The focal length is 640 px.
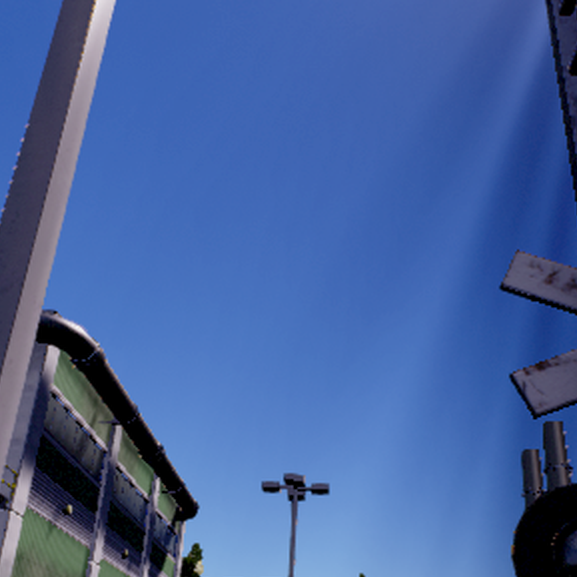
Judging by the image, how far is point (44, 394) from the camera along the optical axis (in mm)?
21608

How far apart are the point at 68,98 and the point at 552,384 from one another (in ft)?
8.36

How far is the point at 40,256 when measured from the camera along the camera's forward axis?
257 cm

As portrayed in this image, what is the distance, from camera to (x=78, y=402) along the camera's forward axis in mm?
25088

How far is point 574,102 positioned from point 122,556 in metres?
30.6

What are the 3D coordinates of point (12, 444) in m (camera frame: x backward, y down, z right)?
(-19.93, 5.22, -9.26)

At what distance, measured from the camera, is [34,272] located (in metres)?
2.51

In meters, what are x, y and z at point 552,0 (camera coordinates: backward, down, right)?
(-4.33, -1.56, 1.47)

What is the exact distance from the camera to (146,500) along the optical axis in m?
33.9

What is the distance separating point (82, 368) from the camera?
2270 cm

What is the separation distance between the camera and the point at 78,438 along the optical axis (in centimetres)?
2517

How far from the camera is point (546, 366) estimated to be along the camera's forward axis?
3151 mm

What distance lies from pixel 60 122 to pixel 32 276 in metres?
0.77

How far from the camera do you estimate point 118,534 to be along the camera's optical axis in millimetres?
29070

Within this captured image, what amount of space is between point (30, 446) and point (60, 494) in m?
3.61

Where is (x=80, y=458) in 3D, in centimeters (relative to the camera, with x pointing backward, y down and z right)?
(-2526, 718, -880)
